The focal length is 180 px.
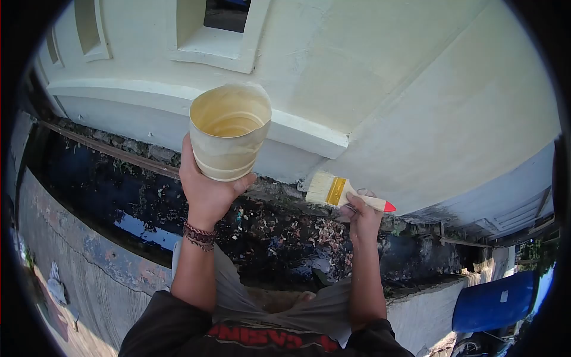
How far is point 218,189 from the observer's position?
21.7 cm

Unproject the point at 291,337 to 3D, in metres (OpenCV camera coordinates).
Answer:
(0.007, 0.255, 0.215)

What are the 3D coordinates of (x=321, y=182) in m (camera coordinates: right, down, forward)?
(0.074, 0.004, 0.397)

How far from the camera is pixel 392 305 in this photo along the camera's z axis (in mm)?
721

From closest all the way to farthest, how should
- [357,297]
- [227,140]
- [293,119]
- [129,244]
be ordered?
[227,140]
[357,297]
[293,119]
[129,244]

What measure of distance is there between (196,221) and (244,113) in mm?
158

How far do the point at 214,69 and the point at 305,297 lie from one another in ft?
2.70

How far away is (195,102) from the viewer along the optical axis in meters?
0.15

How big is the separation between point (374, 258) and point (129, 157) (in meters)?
0.86

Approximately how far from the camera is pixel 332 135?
1.490 ft

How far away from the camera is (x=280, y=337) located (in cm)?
20.4

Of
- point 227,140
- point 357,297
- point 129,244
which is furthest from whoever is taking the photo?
point 129,244

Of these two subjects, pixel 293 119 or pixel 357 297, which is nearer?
pixel 357 297

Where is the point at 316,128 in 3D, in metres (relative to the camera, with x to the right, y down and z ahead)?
(0.075, -0.132, 0.445)

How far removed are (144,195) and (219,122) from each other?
0.93 meters

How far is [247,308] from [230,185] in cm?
31.9

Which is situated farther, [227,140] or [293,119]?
[293,119]

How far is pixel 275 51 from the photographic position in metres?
0.28

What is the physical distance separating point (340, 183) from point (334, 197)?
1.29 inches

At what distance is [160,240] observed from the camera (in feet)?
2.55

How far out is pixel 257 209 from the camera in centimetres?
100.5

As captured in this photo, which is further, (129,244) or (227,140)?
(129,244)

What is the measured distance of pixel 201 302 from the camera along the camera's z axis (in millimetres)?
226
